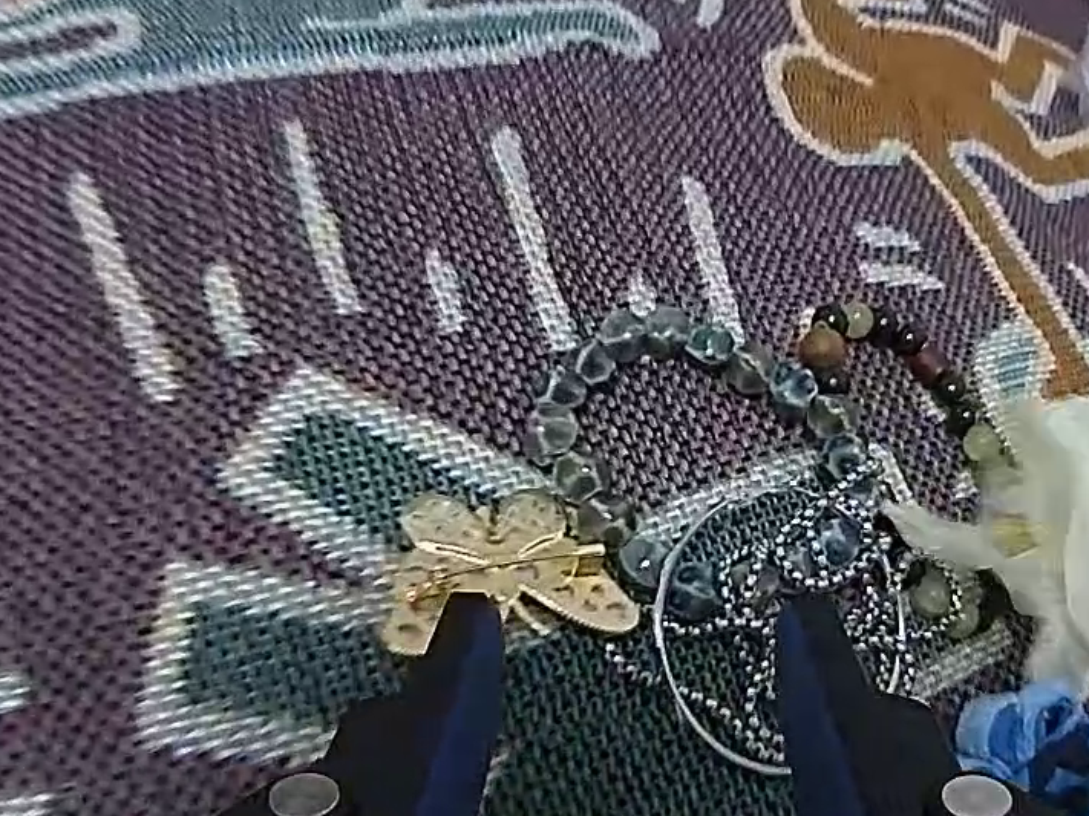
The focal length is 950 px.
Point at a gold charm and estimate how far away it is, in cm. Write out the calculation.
Location: (518, 556)
Endpoints: (391, 578), (604, 555)
Size in the image = √((604 − 391)² + (578 − 555)²) = 214 px
Physical size ≈ 3.6 cm
Distance = focal length × physical size ÷ size in the image = 950 × 3.6 ÷ 214 = 16.0 cm
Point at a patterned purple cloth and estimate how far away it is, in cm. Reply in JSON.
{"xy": [135, 149], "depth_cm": 17.6}
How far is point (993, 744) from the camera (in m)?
0.14
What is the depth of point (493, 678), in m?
0.11
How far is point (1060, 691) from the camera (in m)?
0.15
